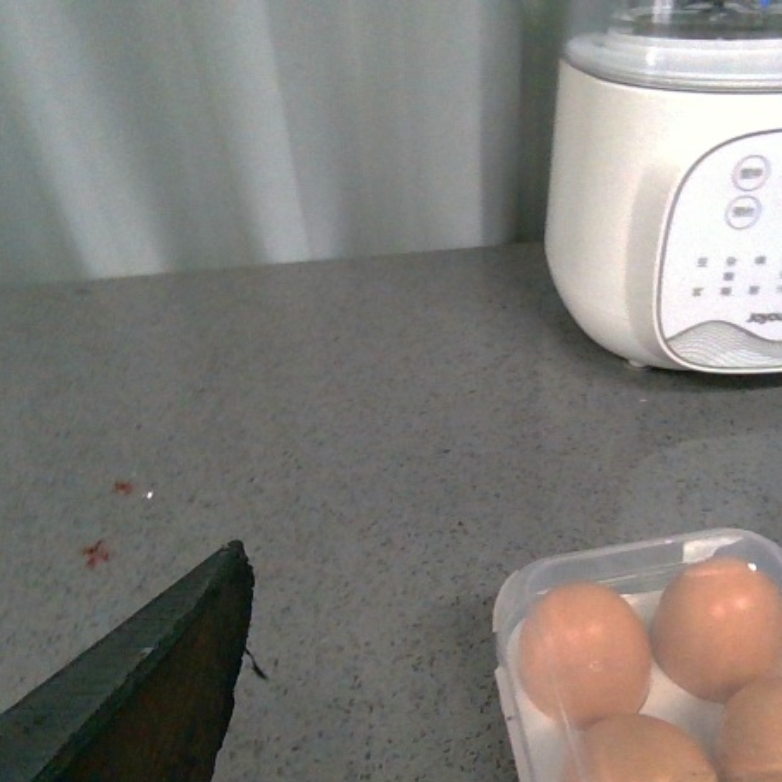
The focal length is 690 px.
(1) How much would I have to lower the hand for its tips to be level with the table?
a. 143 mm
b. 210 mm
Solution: a
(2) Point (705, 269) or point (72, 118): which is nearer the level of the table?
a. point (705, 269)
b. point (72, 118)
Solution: a
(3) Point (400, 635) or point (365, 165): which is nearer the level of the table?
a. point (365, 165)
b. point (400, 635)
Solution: b
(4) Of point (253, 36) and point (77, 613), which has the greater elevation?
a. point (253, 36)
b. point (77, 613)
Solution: a
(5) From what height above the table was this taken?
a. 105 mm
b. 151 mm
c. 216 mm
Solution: c
